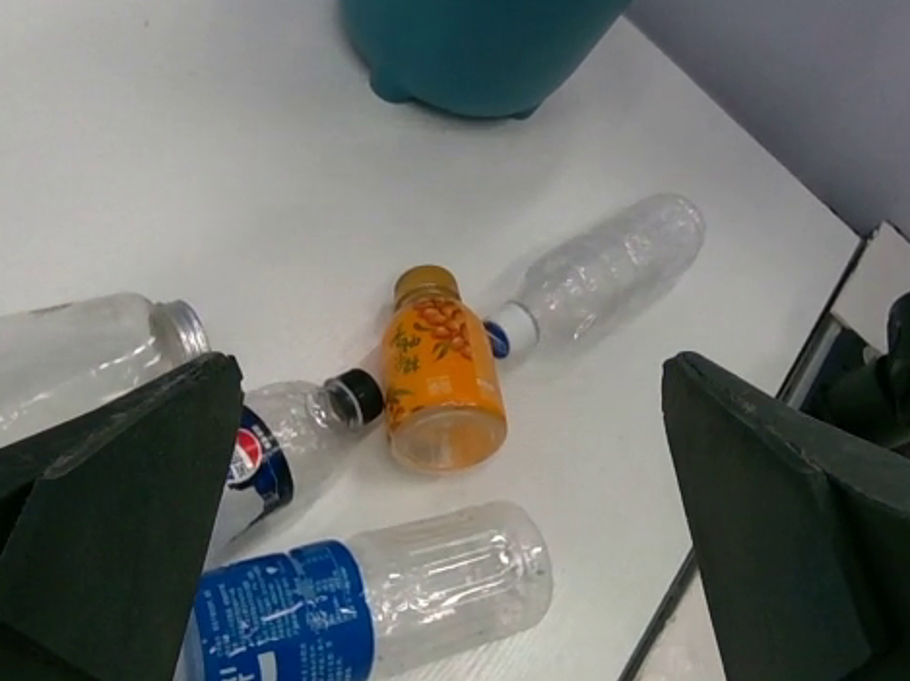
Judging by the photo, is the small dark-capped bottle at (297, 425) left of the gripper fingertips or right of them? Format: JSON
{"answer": "left"}
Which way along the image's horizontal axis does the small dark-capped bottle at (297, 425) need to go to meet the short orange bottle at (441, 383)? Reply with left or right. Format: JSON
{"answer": "right"}
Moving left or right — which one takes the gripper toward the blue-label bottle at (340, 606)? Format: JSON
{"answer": "left"}
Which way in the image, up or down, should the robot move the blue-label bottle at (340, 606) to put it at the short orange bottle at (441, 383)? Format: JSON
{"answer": "up"}
